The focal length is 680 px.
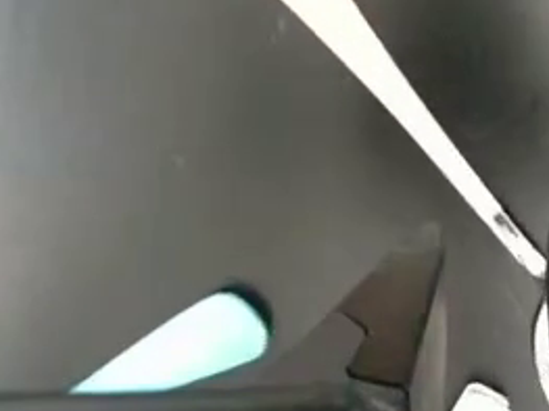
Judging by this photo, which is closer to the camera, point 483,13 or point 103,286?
point 483,13

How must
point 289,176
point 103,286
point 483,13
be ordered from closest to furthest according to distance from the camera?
point 483,13, point 289,176, point 103,286

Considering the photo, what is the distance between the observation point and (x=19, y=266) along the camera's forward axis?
6.99 inches

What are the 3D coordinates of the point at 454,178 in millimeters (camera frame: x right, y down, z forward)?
(39, -6, 144)

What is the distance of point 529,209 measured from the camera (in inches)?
5.57

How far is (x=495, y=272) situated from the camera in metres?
0.148

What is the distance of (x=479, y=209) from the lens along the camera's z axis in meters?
0.144

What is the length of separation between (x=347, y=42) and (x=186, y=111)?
3.9 centimetres

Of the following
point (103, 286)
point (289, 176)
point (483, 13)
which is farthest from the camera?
point (103, 286)

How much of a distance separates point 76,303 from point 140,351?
0.75 inches

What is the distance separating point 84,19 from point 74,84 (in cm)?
1.4

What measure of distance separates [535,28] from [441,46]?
0.020 metres

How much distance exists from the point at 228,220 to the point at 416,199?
0.043m

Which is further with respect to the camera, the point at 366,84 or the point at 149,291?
the point at 149,291

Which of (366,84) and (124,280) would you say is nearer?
(366,84)

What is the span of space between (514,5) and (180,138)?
3.07 inches

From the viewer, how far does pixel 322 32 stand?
5.59 inches

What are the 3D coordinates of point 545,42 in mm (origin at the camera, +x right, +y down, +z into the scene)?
(55, -33, 130)

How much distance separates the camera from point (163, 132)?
0.519 ft

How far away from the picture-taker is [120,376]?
17.8cm

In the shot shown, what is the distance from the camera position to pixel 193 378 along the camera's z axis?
0.570ft

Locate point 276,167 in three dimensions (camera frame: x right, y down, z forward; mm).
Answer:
(1, -8, 154)

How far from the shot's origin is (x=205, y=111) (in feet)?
0.505
